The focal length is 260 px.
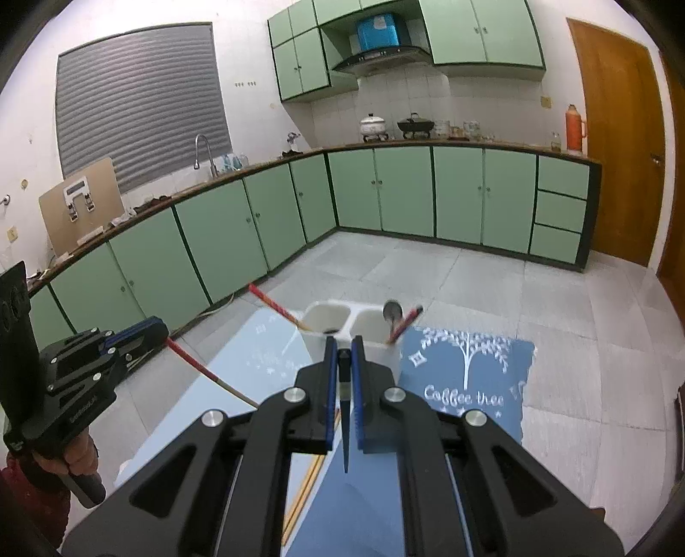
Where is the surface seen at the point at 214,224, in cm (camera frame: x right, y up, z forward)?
(-79.5, 34.6, 145.7)

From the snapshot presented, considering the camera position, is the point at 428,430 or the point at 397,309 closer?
the point at 428,430

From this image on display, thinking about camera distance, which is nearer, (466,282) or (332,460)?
(332,460)

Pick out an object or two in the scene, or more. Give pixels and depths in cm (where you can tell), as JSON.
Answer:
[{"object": "red chopstick", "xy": [201, 368]}, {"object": "spoon", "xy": [392, 310], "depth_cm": 36.6}, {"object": "dark chopstick", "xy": [344, 428]}, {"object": "white two-compartment holder", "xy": [325, 306], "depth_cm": 42.1}]

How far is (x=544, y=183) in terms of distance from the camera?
120.4 cm

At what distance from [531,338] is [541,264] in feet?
2.584

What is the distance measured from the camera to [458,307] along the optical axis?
1301 mm

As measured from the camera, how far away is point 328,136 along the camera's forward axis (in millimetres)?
2579

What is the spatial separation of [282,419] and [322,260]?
1965 millimetres

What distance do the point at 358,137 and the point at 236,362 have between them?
2.528m

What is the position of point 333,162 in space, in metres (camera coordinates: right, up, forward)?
(-0.085, 1.017, 2.112)

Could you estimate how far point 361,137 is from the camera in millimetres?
2373

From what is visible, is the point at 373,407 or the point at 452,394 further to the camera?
the point at 452,394

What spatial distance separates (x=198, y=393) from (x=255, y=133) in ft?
7.713

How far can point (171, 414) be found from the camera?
0.381 meters

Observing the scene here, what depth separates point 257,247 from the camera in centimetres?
174.0

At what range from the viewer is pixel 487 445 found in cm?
5.2

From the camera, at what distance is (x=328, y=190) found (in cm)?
225.0
